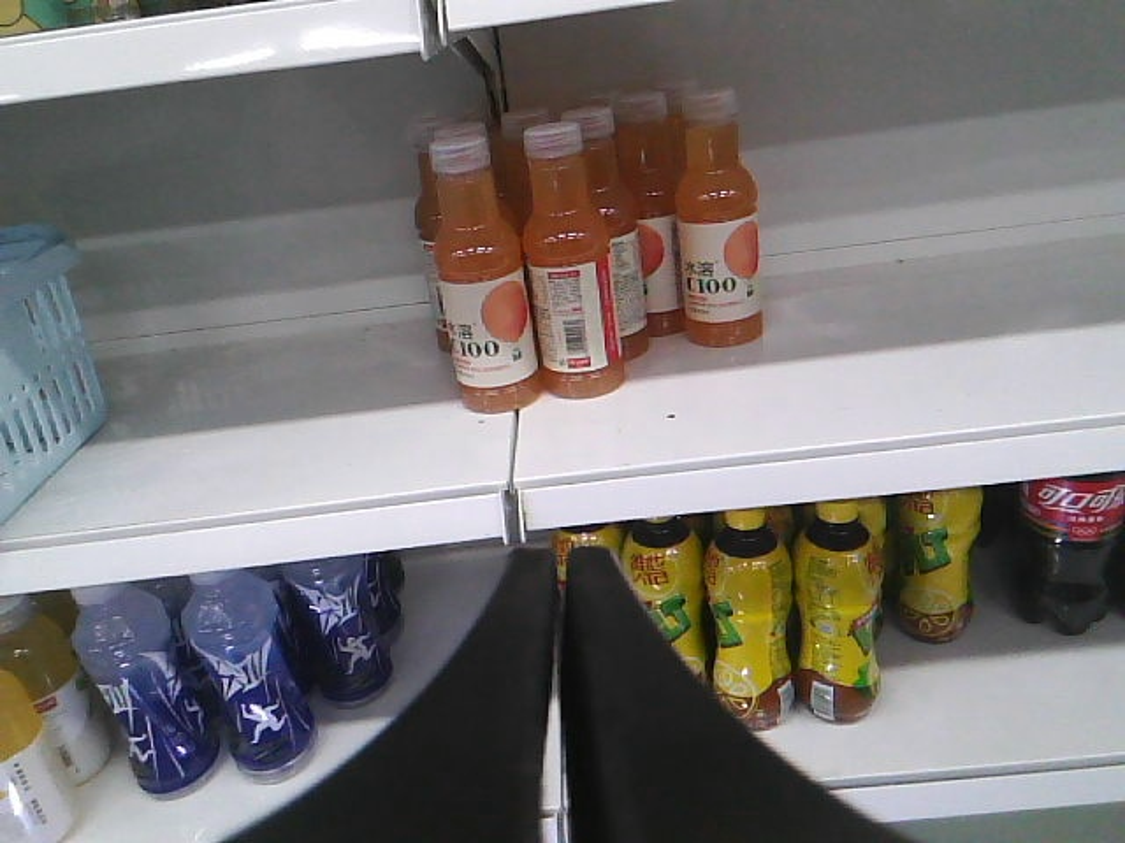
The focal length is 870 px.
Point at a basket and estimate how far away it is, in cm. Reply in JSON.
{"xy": [53, 403], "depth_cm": 65.7}
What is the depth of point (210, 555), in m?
0.574
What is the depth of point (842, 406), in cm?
59.8
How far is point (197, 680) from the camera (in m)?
0.747
